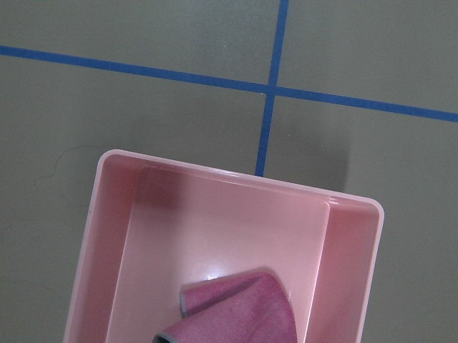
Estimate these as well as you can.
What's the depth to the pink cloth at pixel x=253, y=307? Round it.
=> 0.35 m
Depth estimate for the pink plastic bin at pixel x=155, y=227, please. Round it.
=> 0.38 m
